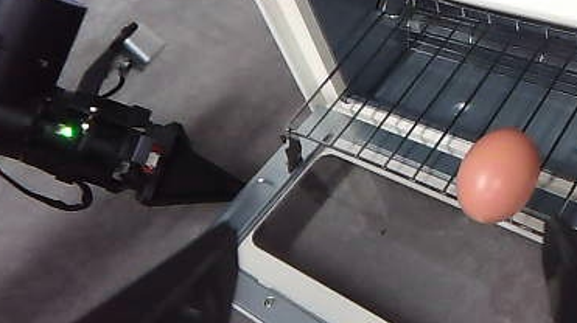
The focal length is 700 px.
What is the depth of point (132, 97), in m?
0.697
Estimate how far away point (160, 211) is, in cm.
57.9
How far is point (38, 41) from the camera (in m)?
0.439
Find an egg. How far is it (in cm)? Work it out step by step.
Pixel: (498, 170)
Opposite edges: (471, 216), (524, 136)
Span in pixels = √((524 - 471)² + (216 - 136)²) = 96 px
Actual span ≈ 5.7 cm
Distance from the camera = focal length × actual span / span in pixels = 700 × 5.7 / 96 = 41.6 cm
